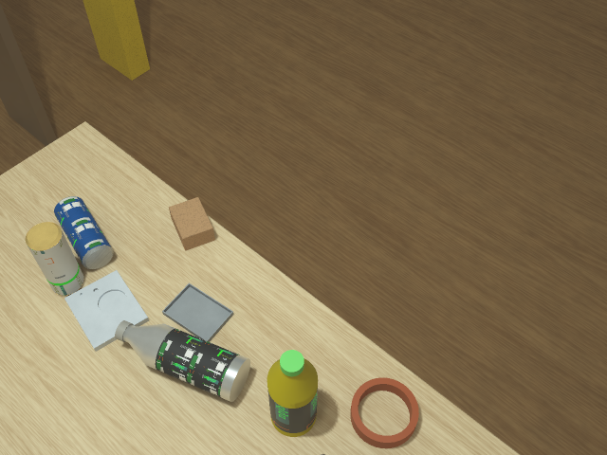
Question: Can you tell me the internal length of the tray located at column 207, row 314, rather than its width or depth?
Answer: 3.5 in.

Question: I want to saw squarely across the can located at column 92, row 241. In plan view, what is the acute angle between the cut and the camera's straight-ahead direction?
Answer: 56°.

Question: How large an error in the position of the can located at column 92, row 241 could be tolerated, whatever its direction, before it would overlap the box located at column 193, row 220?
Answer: 4.3 in.

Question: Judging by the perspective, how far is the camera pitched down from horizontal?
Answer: 53°.

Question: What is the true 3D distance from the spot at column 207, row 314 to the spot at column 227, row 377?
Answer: 6.1 in.

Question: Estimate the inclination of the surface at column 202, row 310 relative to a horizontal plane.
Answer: 0°.

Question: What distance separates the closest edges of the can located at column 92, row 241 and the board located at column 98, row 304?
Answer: 0.9 in.

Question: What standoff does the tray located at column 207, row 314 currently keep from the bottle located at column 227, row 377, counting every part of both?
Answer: 0.7 in.

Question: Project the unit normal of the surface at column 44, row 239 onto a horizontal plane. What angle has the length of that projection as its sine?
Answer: 0°.

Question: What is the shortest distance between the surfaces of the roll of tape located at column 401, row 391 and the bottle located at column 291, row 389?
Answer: 1.9 in.

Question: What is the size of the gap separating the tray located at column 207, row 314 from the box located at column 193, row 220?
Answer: 2.8 in.

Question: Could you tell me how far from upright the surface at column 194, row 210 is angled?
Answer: 90°.

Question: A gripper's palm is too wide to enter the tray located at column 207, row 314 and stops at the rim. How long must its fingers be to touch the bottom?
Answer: 0.3 in.

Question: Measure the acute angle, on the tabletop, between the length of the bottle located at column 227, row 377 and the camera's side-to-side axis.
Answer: 24°.

